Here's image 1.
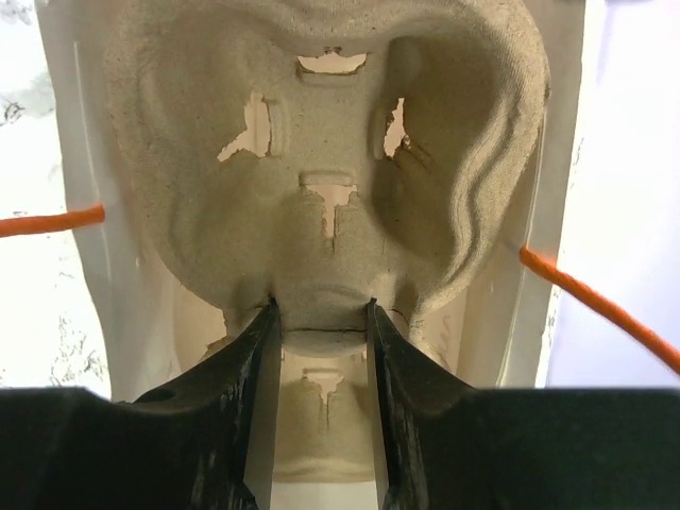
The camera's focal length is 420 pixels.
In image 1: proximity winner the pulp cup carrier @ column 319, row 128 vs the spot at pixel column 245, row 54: The spot at pixel column 245, row 54.
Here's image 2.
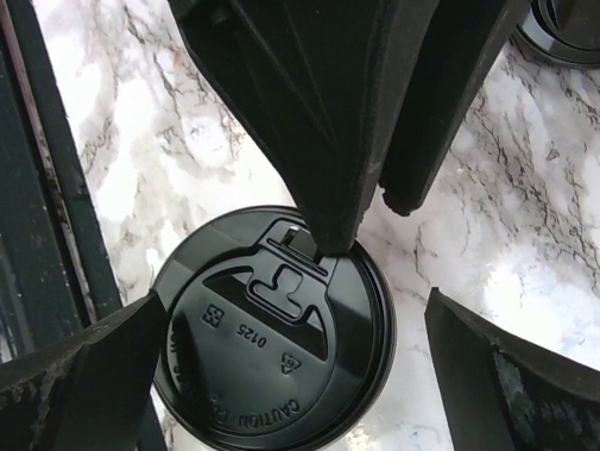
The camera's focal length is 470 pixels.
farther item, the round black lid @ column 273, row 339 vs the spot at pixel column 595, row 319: The spot at pixel column 595, row 319.
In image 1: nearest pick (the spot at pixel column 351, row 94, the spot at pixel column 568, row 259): The spot at pixel column 351, row 94.
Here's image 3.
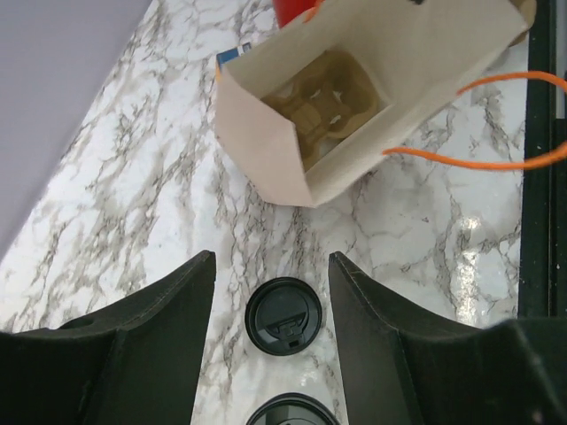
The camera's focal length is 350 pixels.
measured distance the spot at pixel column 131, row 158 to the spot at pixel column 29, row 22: 9.5 in.
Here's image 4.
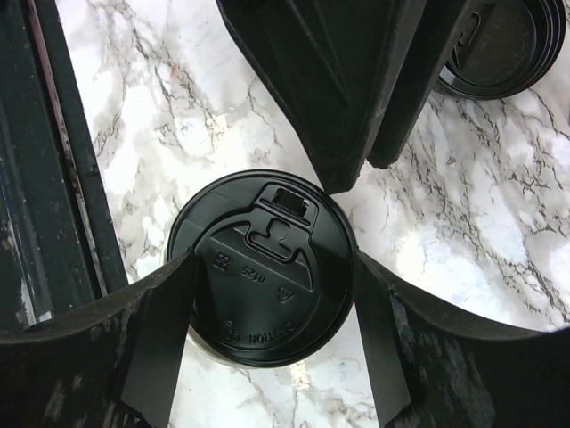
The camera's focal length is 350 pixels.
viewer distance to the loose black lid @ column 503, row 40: 9.4 in.
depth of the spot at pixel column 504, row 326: 2.8 in.
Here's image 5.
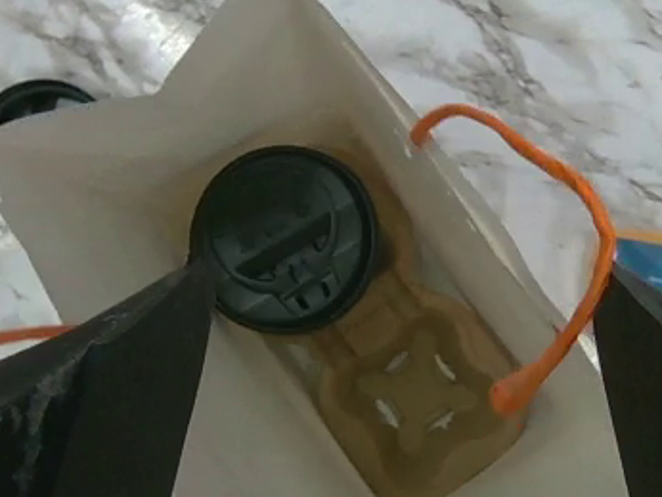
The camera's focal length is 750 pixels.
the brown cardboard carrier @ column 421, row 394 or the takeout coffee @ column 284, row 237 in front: The takeout coffee.
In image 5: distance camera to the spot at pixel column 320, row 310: 14.1 in.
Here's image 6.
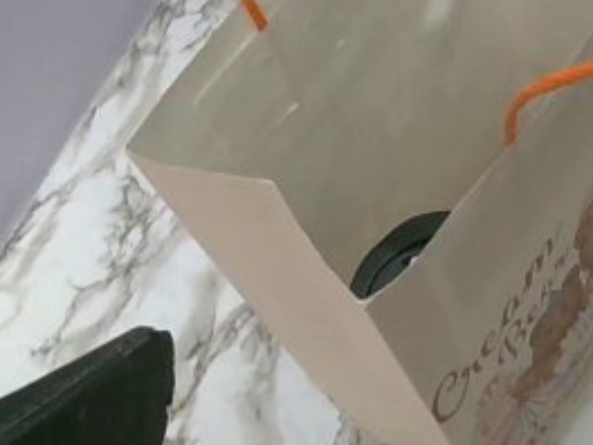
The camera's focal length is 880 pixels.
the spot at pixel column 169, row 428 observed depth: 22.3 in.
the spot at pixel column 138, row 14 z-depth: 31.4 in.
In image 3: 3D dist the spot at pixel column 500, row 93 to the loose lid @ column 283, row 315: 17.0 in.
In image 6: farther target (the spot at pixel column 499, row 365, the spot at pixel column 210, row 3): The spot at pixel column 210, row 3.
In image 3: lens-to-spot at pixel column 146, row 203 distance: 20.8 in.
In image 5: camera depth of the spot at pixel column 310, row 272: 14.1 in.
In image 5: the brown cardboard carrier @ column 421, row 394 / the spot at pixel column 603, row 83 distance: 9.2 in.
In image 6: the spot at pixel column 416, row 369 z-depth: 11.3 in.
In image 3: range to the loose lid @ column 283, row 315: 16.4 in.
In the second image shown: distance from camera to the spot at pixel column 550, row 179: 9.6 in.
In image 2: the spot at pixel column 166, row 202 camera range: 12.0 in.
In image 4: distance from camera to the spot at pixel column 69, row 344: 2.5 in.
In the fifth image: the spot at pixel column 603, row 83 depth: 18.6 in.
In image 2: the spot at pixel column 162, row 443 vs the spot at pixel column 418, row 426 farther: The spot at pixel column 162, row 443.
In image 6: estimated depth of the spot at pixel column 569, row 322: 15.2 in.
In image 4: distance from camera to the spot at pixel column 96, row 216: 12.1 in.
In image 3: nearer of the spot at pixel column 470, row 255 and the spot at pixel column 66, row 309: The spot at pixel column 470, row 255.
